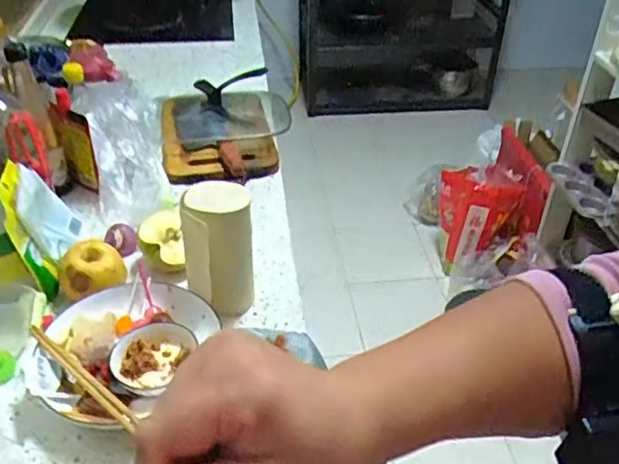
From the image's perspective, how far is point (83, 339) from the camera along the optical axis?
2.368 feet

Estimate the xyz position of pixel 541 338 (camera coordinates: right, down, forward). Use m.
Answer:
(0.119, 0.055, 0.313)

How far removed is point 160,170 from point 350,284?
1.019m

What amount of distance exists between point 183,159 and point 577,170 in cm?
107.8

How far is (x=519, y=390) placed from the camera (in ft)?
1.032

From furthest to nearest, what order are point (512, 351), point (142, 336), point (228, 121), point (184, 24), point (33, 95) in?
point (184, 24) → point (228, 121) → point (33, 95) → point (142, 336) → point (512, 351)

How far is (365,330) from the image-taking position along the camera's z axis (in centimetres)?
201.2

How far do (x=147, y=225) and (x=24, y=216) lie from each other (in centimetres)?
15.4

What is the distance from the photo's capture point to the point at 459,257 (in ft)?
6.397

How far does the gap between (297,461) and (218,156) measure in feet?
2.810

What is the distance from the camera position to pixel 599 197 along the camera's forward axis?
1.654m

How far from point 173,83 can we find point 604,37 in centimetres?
94.4

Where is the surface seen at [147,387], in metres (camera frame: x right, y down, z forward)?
(-0.182, 0.175, 0.680)

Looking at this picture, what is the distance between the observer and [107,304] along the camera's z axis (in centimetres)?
76.6

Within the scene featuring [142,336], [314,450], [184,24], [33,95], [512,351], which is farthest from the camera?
[184,24]

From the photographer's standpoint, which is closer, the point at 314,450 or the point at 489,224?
the point at 314,450

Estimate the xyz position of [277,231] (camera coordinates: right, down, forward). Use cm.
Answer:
(-4.8, -0.1, 91.3)

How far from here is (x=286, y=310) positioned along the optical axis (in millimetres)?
783

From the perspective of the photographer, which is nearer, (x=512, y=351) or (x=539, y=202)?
(x=512, y=351)

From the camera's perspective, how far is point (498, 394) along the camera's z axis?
0.314 m

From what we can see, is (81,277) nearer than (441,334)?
No

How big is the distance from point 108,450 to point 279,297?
28.0 cm

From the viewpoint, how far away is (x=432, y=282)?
1945mm
